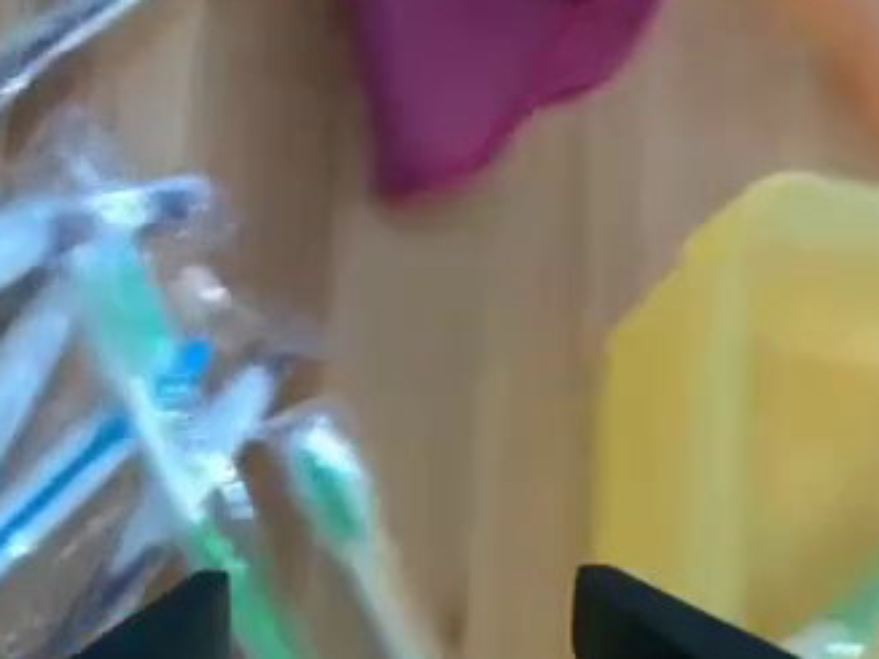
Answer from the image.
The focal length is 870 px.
Would pulling the yellow bin at (x=858, y=324) to the left bring it closer to the centre of the photo?
yes
Which side of the image is free of the yellow bin at (x=858, y=324), left or right?
left
